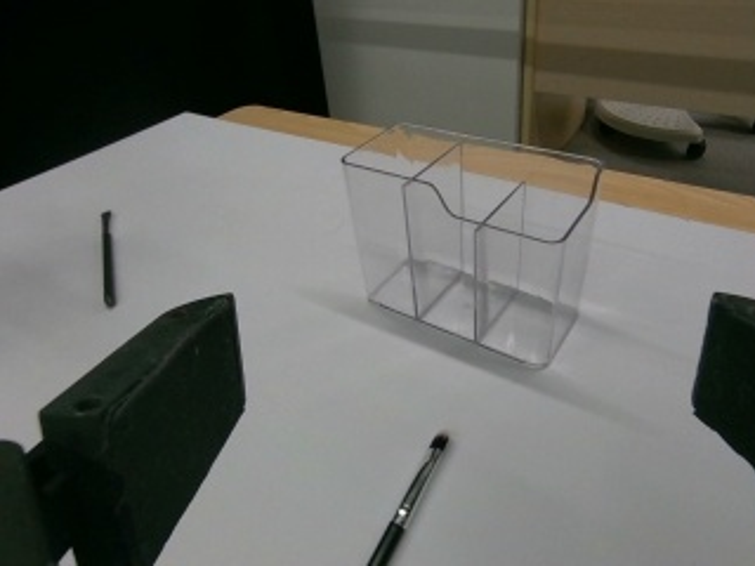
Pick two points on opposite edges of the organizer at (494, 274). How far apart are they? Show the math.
True size ≈ 11.2 cm
Edges: (443, 328), (478, 138)
Apparent size = sqrt((478 - 443)^2 + (328 - 138)^2) = 193 px
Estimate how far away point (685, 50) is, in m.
1.22
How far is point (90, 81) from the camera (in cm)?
124.2
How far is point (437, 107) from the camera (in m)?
1.63
